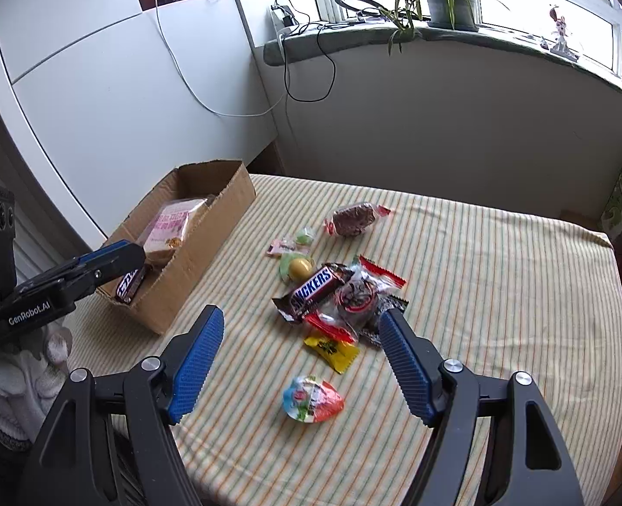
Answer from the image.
[request] Does the yellow packet at pixel (335, 350) lie beyond 50 cm of the camera?
A. Yes
B. No
[reply] B. No
[request] Taking depth into account, what's the distance between the yellow packet at pixel (335, 350) and the colourful egg at pixel (313, 400)?
A. 2.6 cm
B. 5.1 cm
C. 10.2 cm
[reply] B. 5.1 cm
[request] What's the camera's distance to the spot at pixel (450, 267)?
A. 4.3 cm
B. 7.8 cm
C. 14.2 cm
D. 25.9 cm
[reply] D. 25.9 cm
[request] What distance separates the colourful egg at pixel (313, 400) from the camera?
A. 31.3 cm
B. 52.2 cm
C. 86.9 cm
D. 18.8 cm
[reply] D. 18.8 cm
[request] What distance separates the spot at pixel (294, 256) from the camera?
A. 30.6 cm
B. 15.5 cm
C. 4.0 cm
D. 7.8 cm
[reply] A. 30.6 cm
[request] Need the closer of the spot at pixel (414, 401) and the spot at pixel (259, 356) to the camera.
A. the spot at pixel (259, 356)
B. the spot at pixel (414, 401)
[reply] B. the spot at pixel (414, 401)
